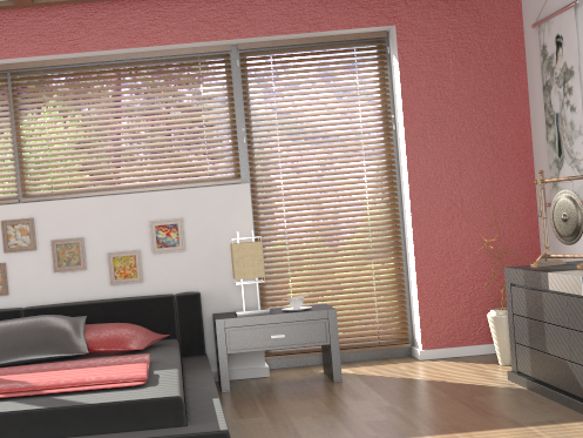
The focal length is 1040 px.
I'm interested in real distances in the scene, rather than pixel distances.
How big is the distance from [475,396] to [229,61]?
106 inches

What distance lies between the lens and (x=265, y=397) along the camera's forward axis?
569 centimetres

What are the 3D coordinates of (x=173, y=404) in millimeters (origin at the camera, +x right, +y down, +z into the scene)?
(-469, 735, 4080)

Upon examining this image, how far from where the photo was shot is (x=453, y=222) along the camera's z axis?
21.9 feet

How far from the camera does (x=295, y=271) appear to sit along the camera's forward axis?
6.80m

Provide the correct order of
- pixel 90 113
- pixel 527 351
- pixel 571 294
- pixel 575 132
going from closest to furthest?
pixel 571 294
pixel 527 351
pixel 575 132
pixel 90 113

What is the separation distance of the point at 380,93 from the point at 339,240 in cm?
97

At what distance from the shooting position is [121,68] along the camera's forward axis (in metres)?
6.67

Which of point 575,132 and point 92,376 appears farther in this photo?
point 575,132

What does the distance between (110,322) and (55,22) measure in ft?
6.19

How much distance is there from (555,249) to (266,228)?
1767 mm

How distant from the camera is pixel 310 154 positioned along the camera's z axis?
6.74 meters

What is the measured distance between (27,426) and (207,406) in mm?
824

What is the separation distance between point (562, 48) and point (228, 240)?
2216mm

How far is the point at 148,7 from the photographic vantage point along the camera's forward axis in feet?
21.2

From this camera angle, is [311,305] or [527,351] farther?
[311,305]

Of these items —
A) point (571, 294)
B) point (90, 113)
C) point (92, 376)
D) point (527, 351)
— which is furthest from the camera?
point (90, 113)

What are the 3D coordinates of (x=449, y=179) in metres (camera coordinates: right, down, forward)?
(0.98, -0.25, 6.67)

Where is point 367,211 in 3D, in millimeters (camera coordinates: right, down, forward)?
(486, -43, 6806)

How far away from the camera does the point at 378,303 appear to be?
6.81 metres

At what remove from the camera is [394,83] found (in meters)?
6.79

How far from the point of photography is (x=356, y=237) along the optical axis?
6.77m
